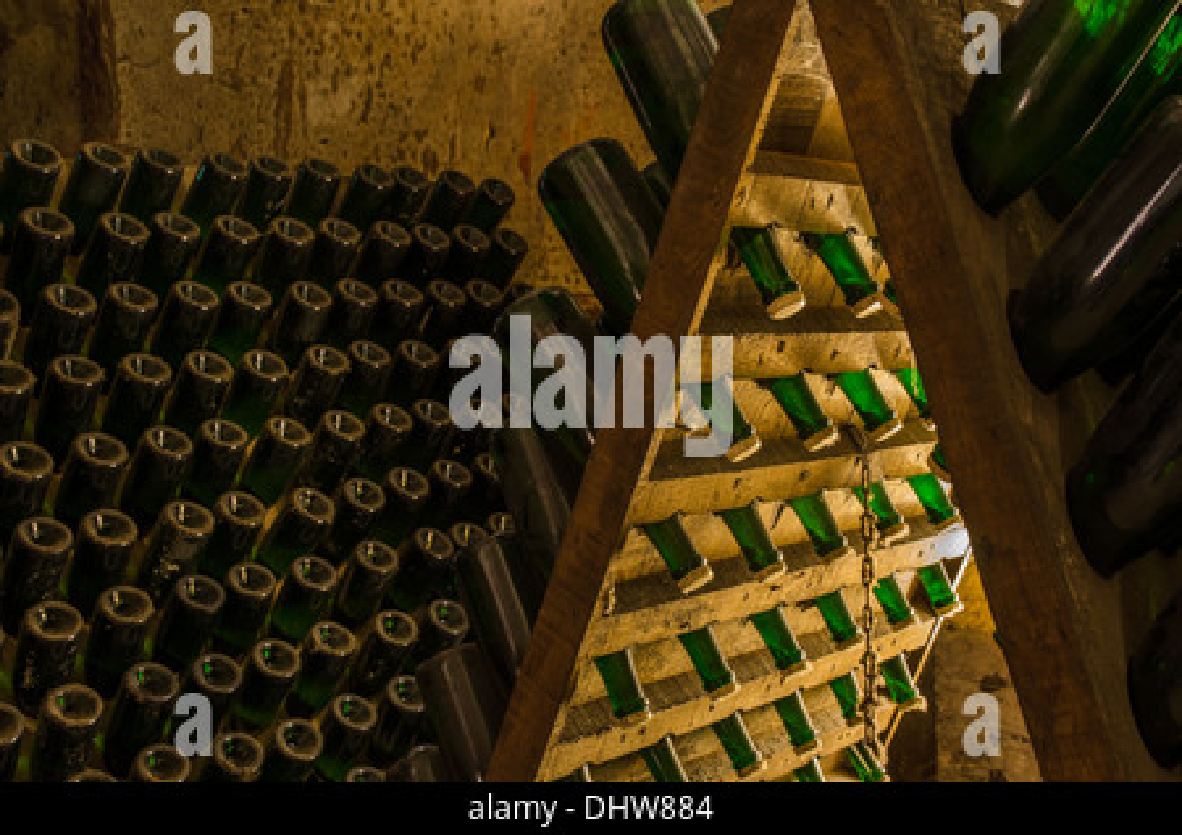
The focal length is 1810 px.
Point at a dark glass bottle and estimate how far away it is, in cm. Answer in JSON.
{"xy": [605, 221], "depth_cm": 161.3}
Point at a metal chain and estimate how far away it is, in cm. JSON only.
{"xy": [868, 602], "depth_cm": 186.8}
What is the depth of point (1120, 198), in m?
1.22
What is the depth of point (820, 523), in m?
1.80
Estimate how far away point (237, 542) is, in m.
2.29
